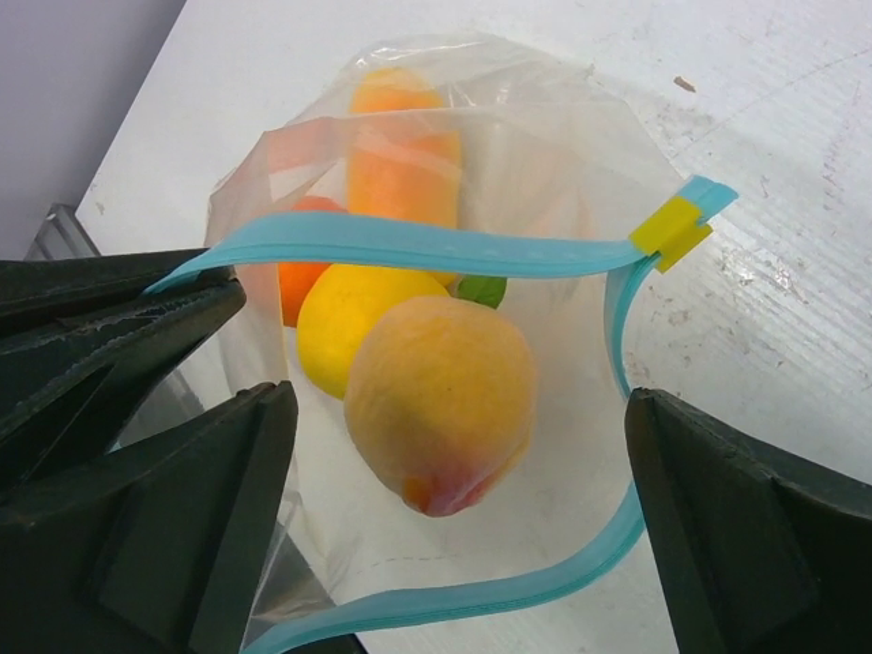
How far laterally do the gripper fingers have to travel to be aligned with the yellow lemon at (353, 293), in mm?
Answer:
Should be 49 millimetres left.
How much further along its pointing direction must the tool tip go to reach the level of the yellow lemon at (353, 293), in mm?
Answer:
Approx. 99 millimetres.
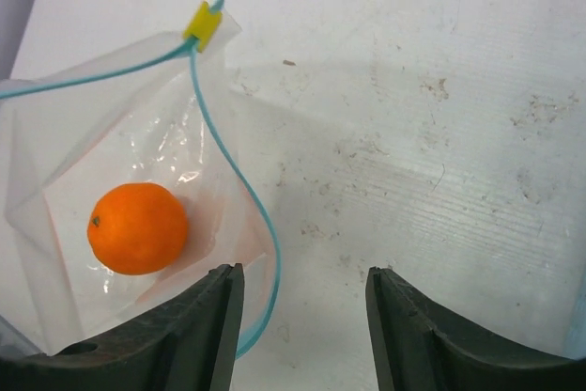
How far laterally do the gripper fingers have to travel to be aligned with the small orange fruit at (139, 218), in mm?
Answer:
Should be 124 millimetres left.
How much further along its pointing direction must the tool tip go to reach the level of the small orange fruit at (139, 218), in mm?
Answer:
Approx. 115 millimetres.
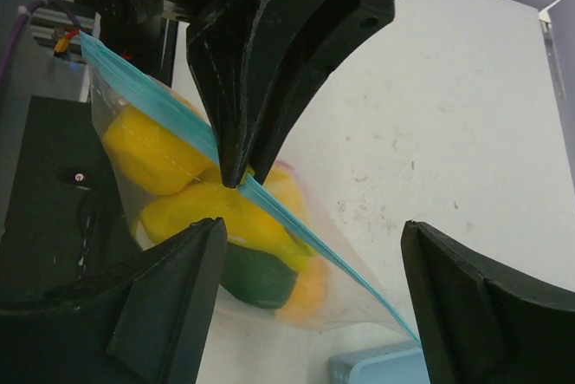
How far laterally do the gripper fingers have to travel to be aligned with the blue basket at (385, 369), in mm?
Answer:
Should be 84 millimetres right.
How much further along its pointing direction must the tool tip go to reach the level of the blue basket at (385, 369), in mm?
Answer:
Approx. 40 millimetres.
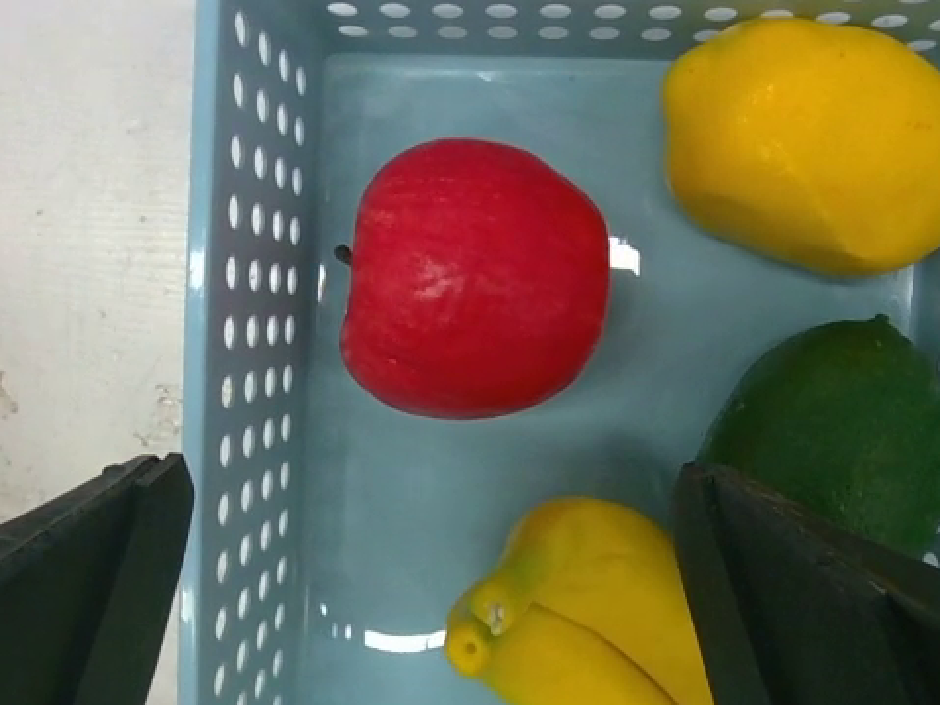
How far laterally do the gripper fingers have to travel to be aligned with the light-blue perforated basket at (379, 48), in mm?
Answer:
Should be 17 millimetres left.
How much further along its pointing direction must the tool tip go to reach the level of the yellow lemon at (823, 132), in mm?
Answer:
Approx. 91 millimetres.
